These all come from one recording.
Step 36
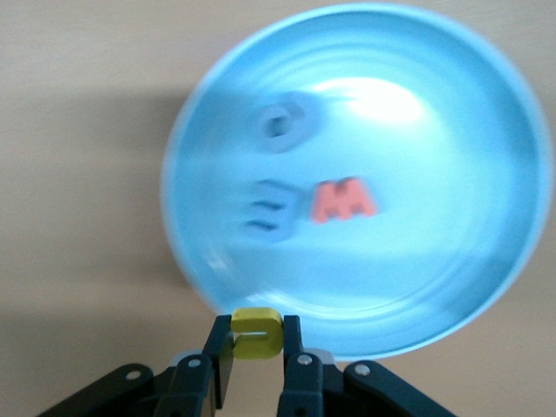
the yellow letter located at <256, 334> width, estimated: 0.9 inches
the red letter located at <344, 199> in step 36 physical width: 0.9 inches
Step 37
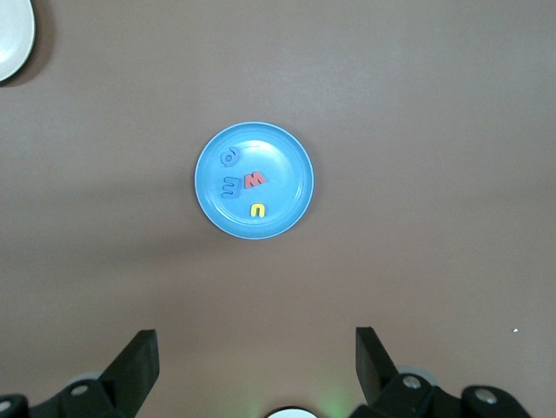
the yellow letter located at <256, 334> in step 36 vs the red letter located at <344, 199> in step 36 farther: The red letter
